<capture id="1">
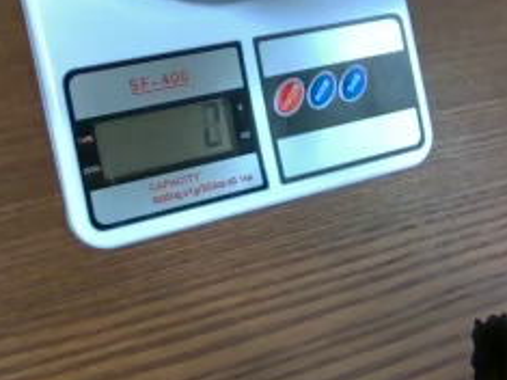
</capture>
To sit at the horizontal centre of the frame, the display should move right.
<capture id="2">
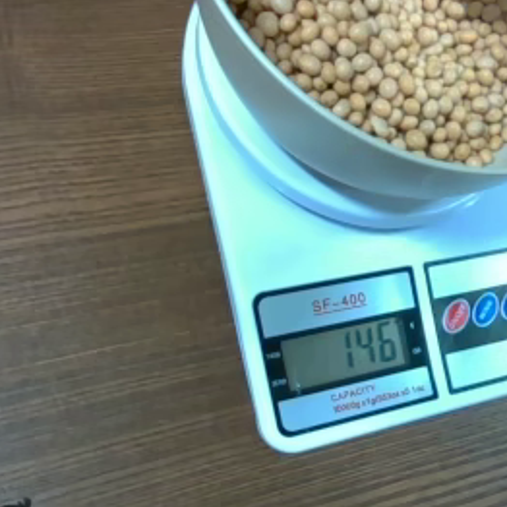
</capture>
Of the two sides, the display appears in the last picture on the right.
